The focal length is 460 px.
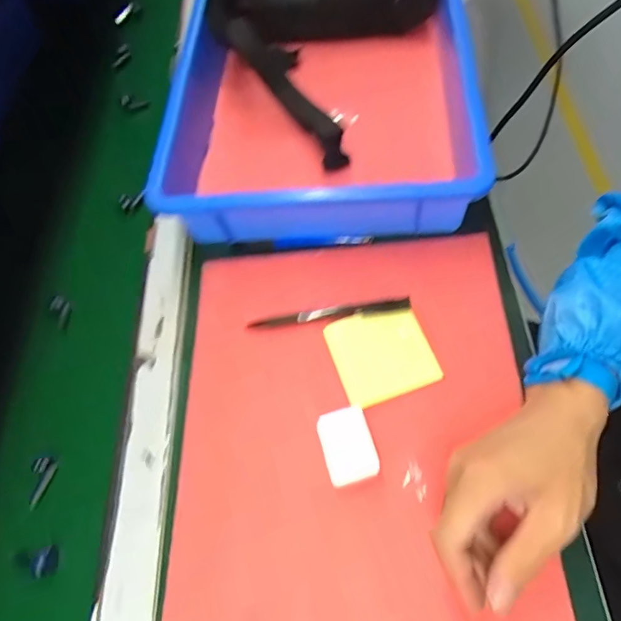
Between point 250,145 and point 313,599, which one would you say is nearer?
point 313,599

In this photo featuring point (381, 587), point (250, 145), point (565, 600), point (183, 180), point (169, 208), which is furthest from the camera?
point (183, 180)

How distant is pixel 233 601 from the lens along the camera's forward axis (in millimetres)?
319

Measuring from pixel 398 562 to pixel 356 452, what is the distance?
0.269 ft

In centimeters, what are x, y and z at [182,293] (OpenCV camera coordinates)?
(-11.6, -1.6, 42.3)

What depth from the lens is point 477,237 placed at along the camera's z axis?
409 mm

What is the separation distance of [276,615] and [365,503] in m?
0.095

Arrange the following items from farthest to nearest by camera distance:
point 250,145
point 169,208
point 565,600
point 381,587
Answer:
point 250,145 → point 169,208 → point 381,587 → point 565,600

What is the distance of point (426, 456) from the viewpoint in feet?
1.074

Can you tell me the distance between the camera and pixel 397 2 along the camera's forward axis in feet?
1.743

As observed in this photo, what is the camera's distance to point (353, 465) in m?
0.320

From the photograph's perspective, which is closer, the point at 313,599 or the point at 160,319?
the point at 313,599

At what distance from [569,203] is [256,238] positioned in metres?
0.643

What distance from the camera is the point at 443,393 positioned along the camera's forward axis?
0.350 meters

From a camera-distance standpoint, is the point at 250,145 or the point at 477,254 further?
the point at 250,145

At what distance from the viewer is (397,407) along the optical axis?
0.351 meters

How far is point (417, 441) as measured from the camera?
33.6 cm

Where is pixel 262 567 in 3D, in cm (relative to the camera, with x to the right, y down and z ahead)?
(-3.4, 18.5, 32.8)

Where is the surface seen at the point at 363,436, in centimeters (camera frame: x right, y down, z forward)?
(3.9, 9.1, 33.0)

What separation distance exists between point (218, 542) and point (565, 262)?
30.19 inches

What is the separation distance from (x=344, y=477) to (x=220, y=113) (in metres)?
0.426

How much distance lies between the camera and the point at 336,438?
0.332 m

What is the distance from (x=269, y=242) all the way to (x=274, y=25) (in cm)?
29.8
